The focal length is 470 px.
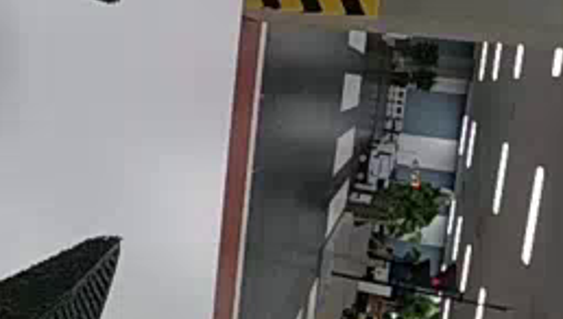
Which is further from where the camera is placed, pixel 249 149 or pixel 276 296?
pixel 276 296

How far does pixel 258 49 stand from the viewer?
3.04 meters

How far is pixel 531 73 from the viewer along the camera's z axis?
23.385 feet

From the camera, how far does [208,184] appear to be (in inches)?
19.55

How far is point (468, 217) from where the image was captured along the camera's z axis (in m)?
10.05

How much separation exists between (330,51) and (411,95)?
21.430 ft

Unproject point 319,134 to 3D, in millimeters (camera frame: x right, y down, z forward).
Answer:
(448, -297, 5464)

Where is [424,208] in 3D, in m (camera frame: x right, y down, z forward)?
(2.841, 0.964, 9.338)

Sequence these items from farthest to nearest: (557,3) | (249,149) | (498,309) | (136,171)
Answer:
(498,309) > (249,149) > (557,3) > (136,171)

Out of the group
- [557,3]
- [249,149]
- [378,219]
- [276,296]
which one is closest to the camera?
[557,3]

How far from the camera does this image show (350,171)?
8.58m

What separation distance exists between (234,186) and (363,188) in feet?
22.45

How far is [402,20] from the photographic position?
6.755 feet

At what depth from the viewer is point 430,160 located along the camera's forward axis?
11.42 metres

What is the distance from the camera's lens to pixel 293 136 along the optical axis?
439.3 centimetres

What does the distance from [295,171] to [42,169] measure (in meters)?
4.38

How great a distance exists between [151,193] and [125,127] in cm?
7.0

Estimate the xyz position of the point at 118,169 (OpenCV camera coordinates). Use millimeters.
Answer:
(-117, 6, 351)

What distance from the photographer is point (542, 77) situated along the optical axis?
641.9 centimetres

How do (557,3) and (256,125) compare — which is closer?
(557,3)

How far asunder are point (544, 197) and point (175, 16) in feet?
20.85

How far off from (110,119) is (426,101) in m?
11.63

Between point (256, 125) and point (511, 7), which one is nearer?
point (511, 7)
